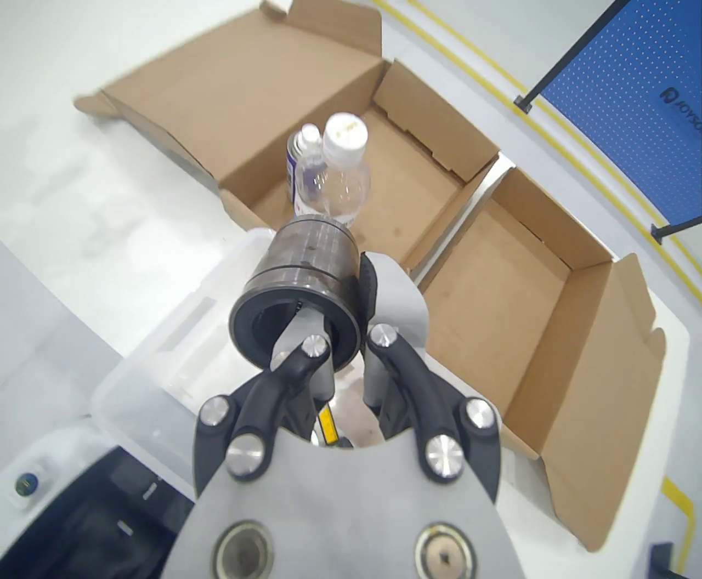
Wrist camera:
Measured from the camera, the dark round metal sleeve at (299, 290) is 10 centimetres away.
The actual distance between the dark round metal sleeve at (299, 290) and the spot at pixel (445, 310) is close to 30 centimetres.
Ranking the spot at pixel (392, 57) and the spot at pixel (169, 113) by depth, the farther comes out as the spot at pixel (392, 57).
